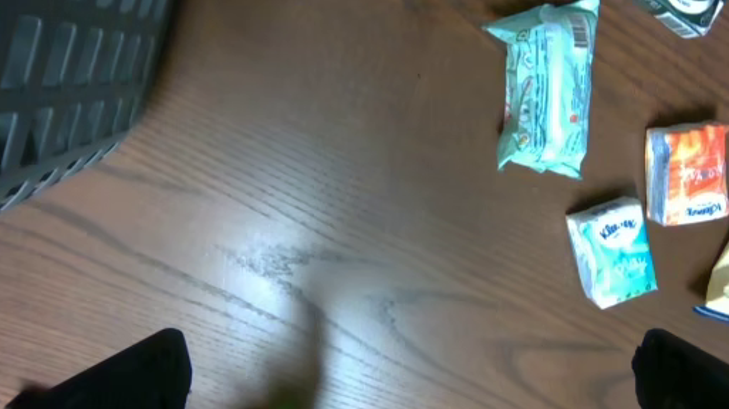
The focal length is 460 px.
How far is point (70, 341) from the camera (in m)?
0.358
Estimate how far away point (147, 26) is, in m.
0.255
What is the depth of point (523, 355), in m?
0.391
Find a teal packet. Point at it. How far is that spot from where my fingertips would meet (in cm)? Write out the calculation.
Where the fingertips would meet: at (404, 357), depth: about 9.5 cm
Teal packet: at (544, 34), depth: about 30.0 cm
Forward = object depth - fingertip depth = 30.0 - 9.5 = 20.5 cm
Right of the fingertips: about 9.0 cm
Down from the fingertips: about -13.8 cm
Distance = sqrt(forward^2 + right^2 + down^2) = sqrt(20.5^2 + 9.0^2 + (-13.8)^2) = 26.3 cm
